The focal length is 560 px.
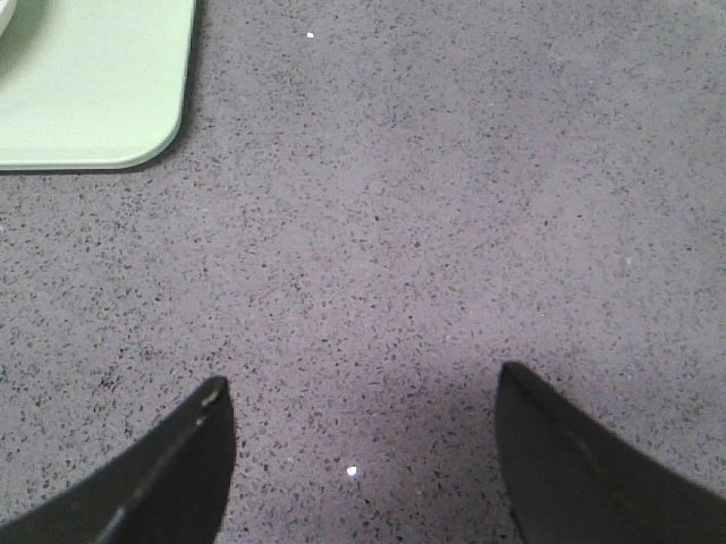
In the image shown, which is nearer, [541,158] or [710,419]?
[710,419]

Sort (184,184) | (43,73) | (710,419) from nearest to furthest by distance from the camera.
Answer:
(710,419)
(184,184)
(43,73)

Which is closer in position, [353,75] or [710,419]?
[710,419]

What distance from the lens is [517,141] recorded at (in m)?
0.334

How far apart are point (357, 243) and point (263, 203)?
5.8 centimetres

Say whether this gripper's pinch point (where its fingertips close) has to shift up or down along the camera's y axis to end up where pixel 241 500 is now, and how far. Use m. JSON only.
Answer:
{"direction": "down", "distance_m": 0.073}

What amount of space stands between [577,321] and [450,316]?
6.4cm

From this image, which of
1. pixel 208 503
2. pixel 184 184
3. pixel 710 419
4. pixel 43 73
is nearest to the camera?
pixel 208 503

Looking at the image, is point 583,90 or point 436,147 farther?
point 583,90

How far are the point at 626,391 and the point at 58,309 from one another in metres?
0.282

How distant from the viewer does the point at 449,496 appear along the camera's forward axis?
24.7 centimetres

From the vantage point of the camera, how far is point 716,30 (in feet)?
1.238

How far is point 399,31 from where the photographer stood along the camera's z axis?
1.219 feet

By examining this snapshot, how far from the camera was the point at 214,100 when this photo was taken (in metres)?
0.343

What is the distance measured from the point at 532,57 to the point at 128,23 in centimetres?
26.3

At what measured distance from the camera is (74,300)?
28.4cm

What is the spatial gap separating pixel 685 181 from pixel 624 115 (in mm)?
55

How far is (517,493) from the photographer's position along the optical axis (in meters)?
0.103

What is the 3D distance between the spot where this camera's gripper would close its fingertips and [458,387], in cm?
16.1

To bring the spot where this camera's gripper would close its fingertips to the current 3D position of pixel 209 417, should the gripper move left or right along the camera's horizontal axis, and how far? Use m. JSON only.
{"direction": "left", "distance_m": 0.028}

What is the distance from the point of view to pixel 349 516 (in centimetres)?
24.3

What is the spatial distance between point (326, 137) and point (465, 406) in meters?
0.172

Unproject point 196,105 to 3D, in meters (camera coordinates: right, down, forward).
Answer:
(-0.099, -0.093, 0.340)

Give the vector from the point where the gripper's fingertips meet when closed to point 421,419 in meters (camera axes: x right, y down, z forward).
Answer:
(0.026, 0.043, 0.145)

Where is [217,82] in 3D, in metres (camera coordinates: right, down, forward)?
(-0.088, -0.110, 0.349)

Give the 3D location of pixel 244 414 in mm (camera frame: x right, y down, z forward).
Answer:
(-54, 72, 261)

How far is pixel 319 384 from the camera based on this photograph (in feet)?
0.878
